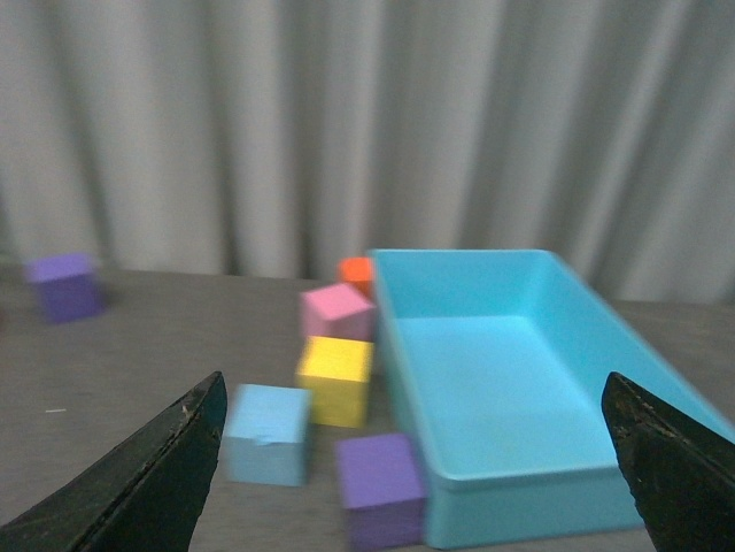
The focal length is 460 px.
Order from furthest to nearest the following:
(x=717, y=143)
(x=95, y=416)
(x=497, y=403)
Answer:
(x=717, y=143) → (x=497, y=403) → (x=95, y=416)

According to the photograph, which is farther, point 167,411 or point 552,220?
point 552,220

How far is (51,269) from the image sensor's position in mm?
527

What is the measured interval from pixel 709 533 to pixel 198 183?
635mm

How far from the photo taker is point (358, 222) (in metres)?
0.658

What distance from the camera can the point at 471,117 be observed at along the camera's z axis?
58.3 cm

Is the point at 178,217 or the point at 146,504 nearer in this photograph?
the point at 146,504

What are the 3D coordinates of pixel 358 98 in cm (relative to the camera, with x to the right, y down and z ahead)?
(-1.2, -22.8, 56.7)

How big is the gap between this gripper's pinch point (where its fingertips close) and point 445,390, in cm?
41.0

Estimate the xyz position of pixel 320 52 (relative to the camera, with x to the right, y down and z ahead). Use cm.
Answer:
(-5.9, -28.7, 57.1)

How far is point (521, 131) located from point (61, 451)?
64.3 cm

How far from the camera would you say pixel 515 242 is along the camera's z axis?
0.682 meters

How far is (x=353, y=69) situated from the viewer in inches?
21.83

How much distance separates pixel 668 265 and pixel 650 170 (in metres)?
0.148

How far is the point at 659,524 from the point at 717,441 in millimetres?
20

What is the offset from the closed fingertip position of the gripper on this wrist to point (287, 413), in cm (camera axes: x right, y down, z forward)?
(-7.5, 8.7, 28.0)

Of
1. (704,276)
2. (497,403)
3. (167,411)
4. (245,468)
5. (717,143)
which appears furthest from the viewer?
(704,276)

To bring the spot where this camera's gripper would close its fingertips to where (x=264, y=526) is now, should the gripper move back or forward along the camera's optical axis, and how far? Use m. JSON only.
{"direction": "forward", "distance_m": 0.253}

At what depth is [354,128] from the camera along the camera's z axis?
0.588 metres

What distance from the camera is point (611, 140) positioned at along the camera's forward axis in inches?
23.94

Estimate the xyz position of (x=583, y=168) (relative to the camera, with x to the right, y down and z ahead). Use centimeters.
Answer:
(31.3, -16.4, 65.9)

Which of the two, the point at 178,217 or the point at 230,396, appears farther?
the point at 178,217

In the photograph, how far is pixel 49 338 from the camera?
51.6cm

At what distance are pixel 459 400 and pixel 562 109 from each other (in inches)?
15.40

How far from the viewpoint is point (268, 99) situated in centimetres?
55.2

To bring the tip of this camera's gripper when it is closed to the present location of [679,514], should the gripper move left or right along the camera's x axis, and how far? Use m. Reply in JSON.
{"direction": "right", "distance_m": 0.046}

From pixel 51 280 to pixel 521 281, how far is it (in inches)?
22.74
